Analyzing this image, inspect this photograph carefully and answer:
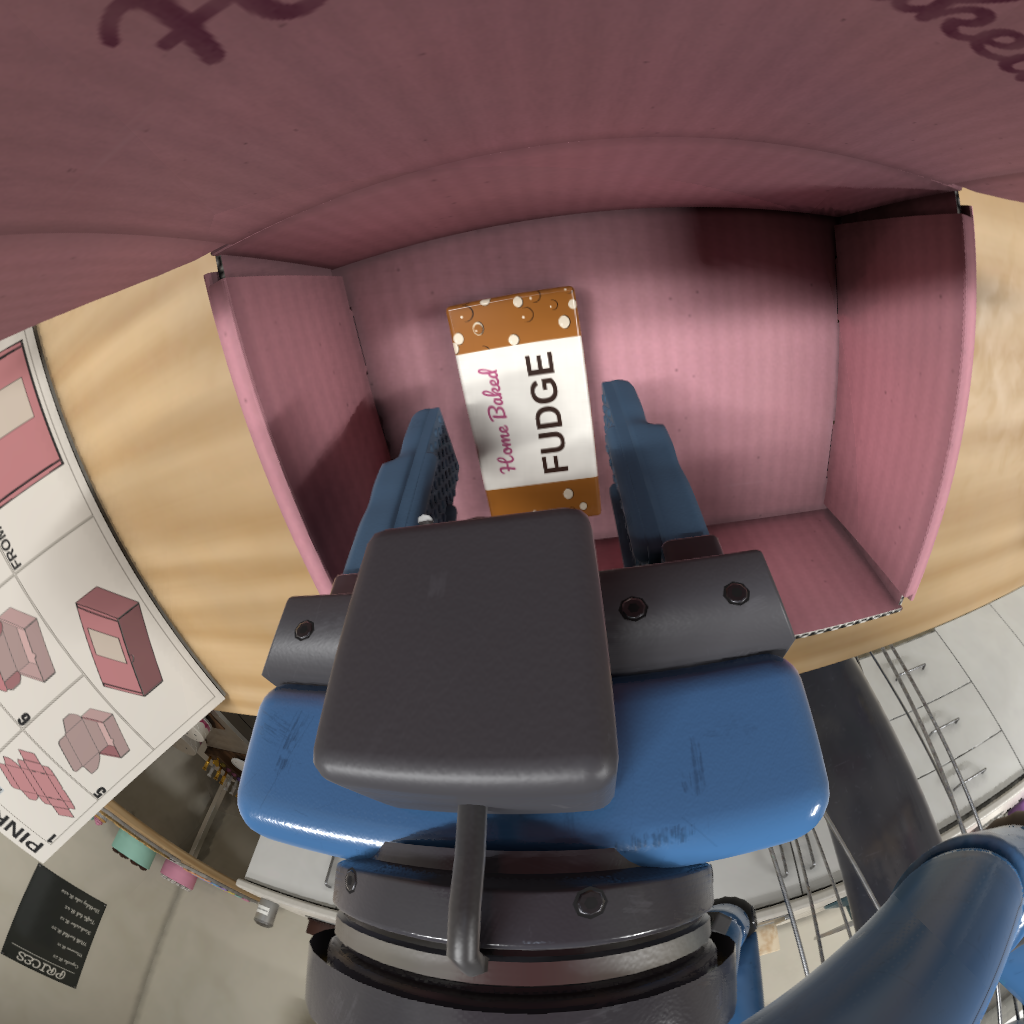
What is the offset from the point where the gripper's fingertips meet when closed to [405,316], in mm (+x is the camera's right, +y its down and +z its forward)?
(-50, -52, 15)

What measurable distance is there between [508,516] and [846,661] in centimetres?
84.9

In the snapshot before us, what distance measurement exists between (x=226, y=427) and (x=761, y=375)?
271 mm

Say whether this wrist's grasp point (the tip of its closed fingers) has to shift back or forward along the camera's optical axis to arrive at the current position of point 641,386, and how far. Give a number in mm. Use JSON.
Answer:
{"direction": "forward", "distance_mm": 23}

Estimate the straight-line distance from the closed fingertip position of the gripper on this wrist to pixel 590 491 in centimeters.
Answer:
5.0

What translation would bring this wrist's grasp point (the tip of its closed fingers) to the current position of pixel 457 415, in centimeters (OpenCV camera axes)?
(-2.9, -1.2, 3.6)

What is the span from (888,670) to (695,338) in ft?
5.54

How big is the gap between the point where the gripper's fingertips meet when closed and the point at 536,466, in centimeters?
3.3

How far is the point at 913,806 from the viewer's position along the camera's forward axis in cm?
33.3

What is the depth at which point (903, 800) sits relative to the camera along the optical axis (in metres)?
0.35

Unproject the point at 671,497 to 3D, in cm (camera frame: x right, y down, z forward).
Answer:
(3.7, -0.3, 9.6)

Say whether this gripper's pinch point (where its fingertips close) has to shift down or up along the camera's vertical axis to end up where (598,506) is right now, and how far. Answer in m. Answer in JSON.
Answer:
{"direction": "down", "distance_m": 0.028}

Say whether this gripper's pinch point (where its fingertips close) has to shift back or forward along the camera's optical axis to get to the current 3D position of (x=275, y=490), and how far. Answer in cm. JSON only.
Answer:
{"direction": "back", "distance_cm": 3.0}

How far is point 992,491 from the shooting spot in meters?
0.18

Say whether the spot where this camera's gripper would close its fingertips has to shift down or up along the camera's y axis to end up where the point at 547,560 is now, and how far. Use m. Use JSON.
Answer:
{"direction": "down", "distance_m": 0.036}

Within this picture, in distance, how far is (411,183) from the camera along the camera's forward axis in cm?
8.8

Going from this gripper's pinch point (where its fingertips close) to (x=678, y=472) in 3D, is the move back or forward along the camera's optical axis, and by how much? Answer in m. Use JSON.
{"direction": "back", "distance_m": 0.053}

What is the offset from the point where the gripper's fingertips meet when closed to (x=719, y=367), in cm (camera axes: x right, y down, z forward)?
(8.5, -3.2, 1.5)

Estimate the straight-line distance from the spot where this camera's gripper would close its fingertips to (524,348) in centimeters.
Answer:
3.2

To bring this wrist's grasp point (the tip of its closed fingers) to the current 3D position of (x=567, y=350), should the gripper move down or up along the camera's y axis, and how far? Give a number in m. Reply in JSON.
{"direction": "up", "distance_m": 0.031}
